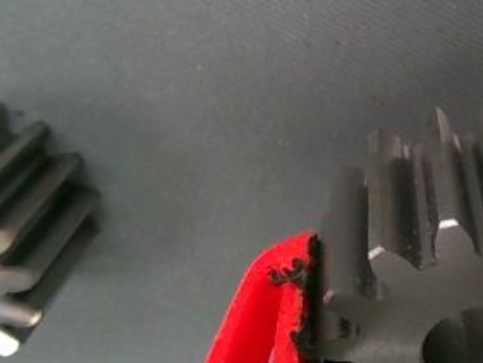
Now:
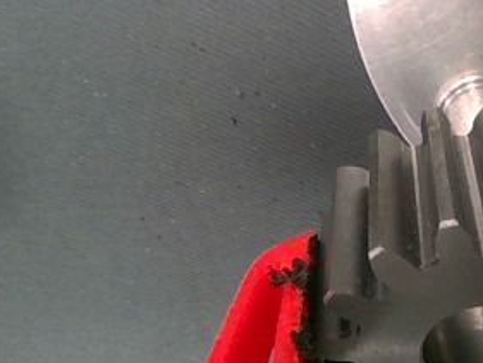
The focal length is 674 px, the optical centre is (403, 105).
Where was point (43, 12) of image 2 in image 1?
[241, 70]
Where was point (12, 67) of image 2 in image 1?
[208, 118]
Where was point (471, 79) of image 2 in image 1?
out of view
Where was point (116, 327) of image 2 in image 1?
hidden
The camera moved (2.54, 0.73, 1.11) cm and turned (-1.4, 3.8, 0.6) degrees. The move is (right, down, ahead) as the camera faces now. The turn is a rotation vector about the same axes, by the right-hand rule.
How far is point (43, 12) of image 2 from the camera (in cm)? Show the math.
Same point in image 1: (241, 70)
Lens distortion: small
With the camera's turn undone = (241, 70) rotated by (1.4, -3.8, -0.6) degrees = (192, 55)
Parallax in x = 192 - 43 = 149 px
Pixels from centre = 192 - 403 = -211 px
Depth = (focal length × move right - pixels from centre × move ahead) / parallax = (674 × 2.54 - (-211) × 1.11) / 149 = (1711.96 - (-234.21)) / 149 = 1946.17 / 149 = 13.1 cm
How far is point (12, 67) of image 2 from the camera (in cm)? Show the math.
Same point in image 1: (208, 118)
Lens distortion: small
With the camera's turn undone = (208, 118) rotated by (1.4, -3.8, -0.6) degrees = (159, 104)
Parallax in x = 159 - 12 = 147 px
Pixels from centre = 159 - 403 = -244 px
Depth = (focal length × move right - pixels from centre × move ahead) / parallax = (674 × 2.54 - (-244) × 1.11) / 147 = (1711.96 - (-270.84)) / 147 = 1982.8 / 147 = 13.5 cm
